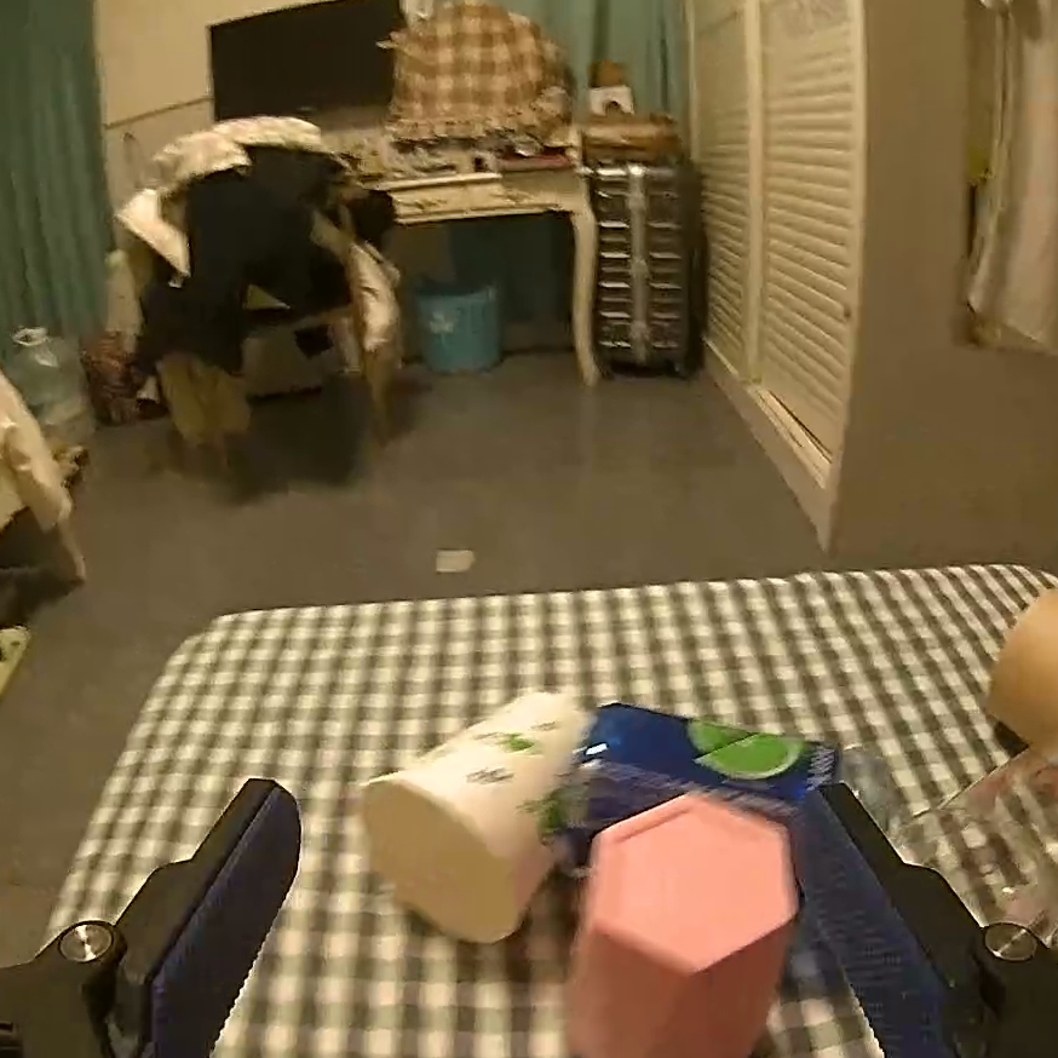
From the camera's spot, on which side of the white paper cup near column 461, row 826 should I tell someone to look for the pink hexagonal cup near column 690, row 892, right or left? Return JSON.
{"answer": "right"}
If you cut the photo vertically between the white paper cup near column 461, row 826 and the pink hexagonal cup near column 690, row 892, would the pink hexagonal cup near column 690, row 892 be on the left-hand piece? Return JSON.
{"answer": "no"}
